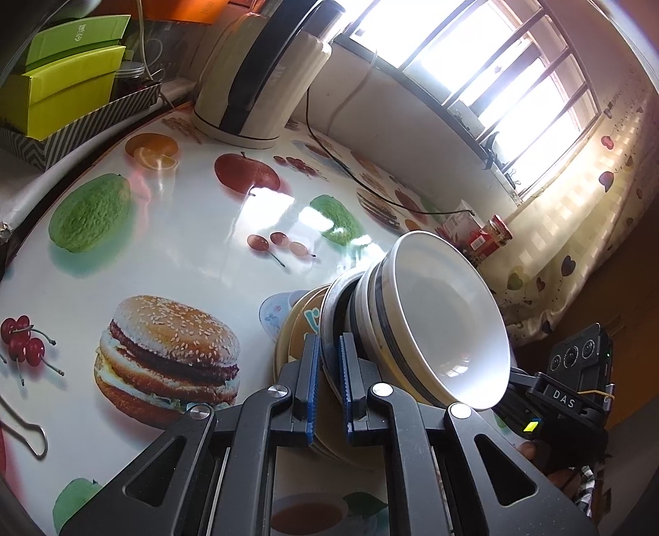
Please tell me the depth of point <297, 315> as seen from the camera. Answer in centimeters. 16.2 centimeters
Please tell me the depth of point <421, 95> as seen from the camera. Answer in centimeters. 43.3 centimeters
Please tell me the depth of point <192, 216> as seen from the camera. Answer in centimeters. 19.2 centimeters
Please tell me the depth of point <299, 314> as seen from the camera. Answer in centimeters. 16.2 centimeters
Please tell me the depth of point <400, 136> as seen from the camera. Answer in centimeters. 51.3 centimeters
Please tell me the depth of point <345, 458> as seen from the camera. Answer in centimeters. 11.9 centimeters
